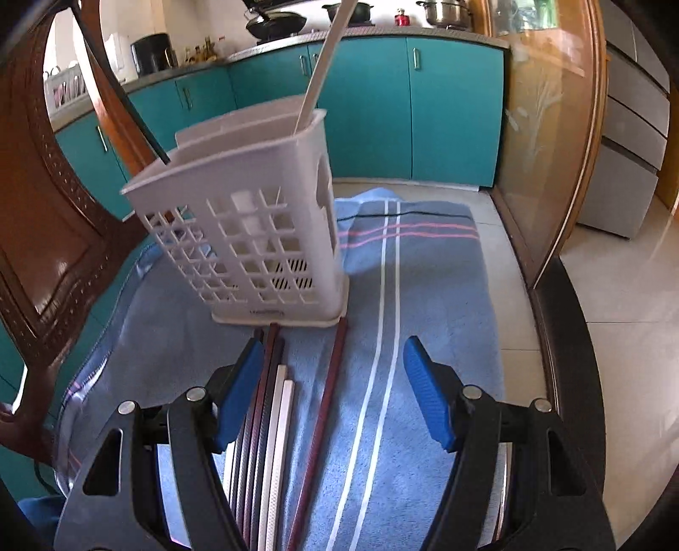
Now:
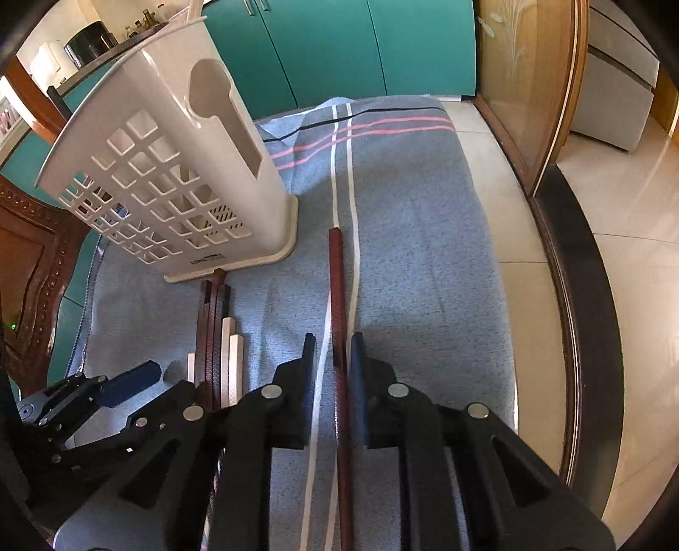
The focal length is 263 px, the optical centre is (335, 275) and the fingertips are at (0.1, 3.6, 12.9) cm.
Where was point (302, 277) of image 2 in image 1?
[352, 343]
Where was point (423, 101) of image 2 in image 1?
[456, 208]
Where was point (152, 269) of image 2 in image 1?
[203, 305]
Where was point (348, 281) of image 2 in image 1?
[389, 352]
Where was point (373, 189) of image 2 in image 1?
[413, 284]
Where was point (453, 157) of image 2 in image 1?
[476, 266]
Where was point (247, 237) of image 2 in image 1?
[313, 304]
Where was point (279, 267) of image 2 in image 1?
[331, 332]
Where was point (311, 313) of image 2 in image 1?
[358, 372]
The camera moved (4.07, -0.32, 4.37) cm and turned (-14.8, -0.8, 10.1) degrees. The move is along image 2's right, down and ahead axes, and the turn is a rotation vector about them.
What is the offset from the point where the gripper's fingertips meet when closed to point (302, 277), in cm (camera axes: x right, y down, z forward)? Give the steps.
Same point in image 1: (352, 343)
Lens distortion: small
With the camera's turn undone = (352, 343) rotated by (14.8, 0.8, -10.1) degrees = (361, 270)
Parallax in x = 361 - 302 = 59 px
Pixels from centre = 361 - 335 = 26 px
Depth = (focal length * move right - pixels from centre * move ahead) / parallax = (263 * 4.07 - 26 * 4.37) / 59 = (1070.41 - 113.62) / 59 = 956.79 / 59 = 16.2 cm
Right of the camera = (x - centre x) * depth / focal length = (302 - 335) * 16.2 / 263 = -2.0 cm
Down from the camera = (y - centre y) * depth / focal length = (277 - 275) * 16.2 / 263 = 0.1 cm
From the fingertips = (right, down, depth) - fingertips = (-2.0, 0.1, 16.2) - (0.1, 3.6, 12.9) = (-2.1, -3.5, 3.3) cm
Would the fingertips close on that exact spot? no
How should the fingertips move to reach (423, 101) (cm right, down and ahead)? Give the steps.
Same point in image 1: (456, 208)
Lens distortion: too large to triangulate
Estimated depth ≈ 19.7 cm
Right of the camera ≈ 8.2 cm
Down from the camera ≈ -16.4 cm
From the fingertips = (right, down, depth) - fingertips = (8.2, -16.4, 19.7) - (0.1, 3.6, 12.9) = (8.1, -20.0, 6.8) cm
Would the fingertips close on that exact spot? no
